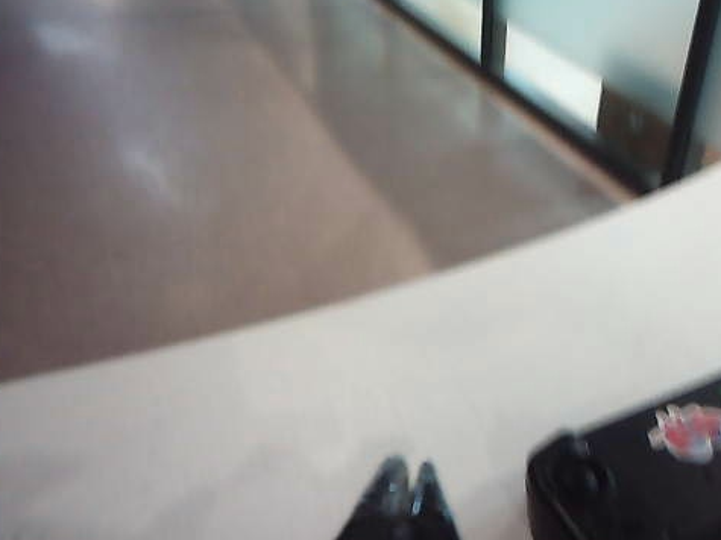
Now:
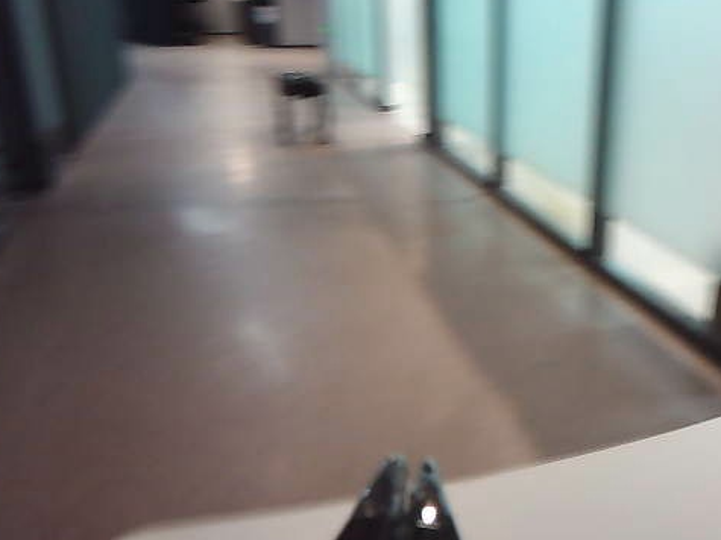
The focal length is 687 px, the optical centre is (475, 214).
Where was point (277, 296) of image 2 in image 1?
[154, 121]
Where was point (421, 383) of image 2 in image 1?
[317, 203]
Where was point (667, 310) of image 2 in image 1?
[559, 118]
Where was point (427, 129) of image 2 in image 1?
out of view
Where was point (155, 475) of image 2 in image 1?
[45, 310]
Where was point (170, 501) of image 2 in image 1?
[65, 334]
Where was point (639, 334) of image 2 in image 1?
[533, 143]
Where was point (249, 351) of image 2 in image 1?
[130, 180]
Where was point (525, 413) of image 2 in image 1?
[422, 225]
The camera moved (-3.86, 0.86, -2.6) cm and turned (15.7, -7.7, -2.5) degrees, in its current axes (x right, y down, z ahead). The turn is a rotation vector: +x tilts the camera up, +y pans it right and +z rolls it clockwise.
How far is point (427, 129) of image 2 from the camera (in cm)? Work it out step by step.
Same point in image 1: out of view, so can't triangulate
Depth by eye ~ 424.9 cm
